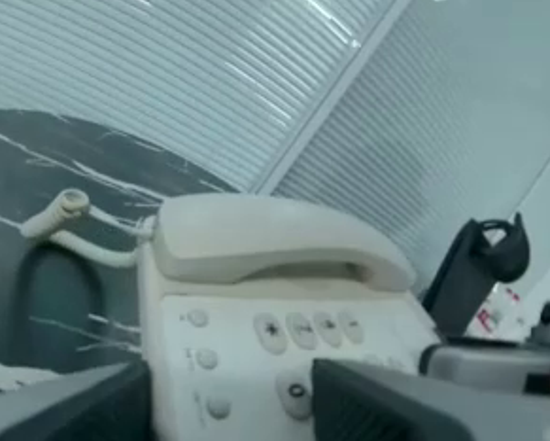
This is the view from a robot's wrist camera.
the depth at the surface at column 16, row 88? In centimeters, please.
46.7 cm.
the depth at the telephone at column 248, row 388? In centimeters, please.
9.2 cm.
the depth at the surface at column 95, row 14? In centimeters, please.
46.6 cm.
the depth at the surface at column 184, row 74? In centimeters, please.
59.9 cm.
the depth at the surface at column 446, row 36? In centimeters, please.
72.8 cm.
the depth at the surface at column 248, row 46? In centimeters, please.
61.3 cm.
